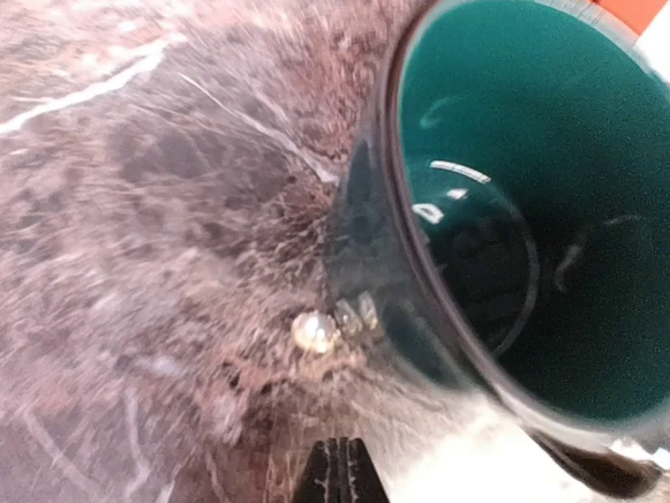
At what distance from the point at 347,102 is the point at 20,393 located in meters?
0.16

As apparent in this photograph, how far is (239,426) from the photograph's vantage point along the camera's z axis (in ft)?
0.37

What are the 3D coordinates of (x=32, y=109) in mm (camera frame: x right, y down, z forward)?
(-127, -59, 125)

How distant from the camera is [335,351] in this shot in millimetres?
124

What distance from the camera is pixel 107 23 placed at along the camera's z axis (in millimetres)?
138

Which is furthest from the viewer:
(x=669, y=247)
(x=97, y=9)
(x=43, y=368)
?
(x=97, y=9)

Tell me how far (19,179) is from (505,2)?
168mm

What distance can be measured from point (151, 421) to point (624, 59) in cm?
16.6

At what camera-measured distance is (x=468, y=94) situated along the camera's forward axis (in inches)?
3.76

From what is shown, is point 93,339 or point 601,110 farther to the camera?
point 93,339

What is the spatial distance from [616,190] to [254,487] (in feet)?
0.46

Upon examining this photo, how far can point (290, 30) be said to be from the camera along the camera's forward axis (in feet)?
0.49

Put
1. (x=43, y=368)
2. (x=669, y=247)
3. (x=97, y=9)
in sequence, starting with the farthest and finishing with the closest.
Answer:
(x=97, y=9) > (x=43, y=368) > (x=669, y=247)

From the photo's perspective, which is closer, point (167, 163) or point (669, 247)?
point (669, 247)

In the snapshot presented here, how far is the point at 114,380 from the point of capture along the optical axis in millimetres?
110

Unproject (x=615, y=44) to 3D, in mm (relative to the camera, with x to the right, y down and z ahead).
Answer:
(64, -47, 66)

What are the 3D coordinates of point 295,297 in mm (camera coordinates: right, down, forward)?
(-13, 15, 126)

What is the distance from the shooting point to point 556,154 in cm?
10.3

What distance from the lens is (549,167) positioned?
0.354 ft

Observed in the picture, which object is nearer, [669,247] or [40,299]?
[669,247]

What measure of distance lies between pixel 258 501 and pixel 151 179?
0.11 m

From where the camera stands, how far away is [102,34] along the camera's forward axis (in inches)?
5.38

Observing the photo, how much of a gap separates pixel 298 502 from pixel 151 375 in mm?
71
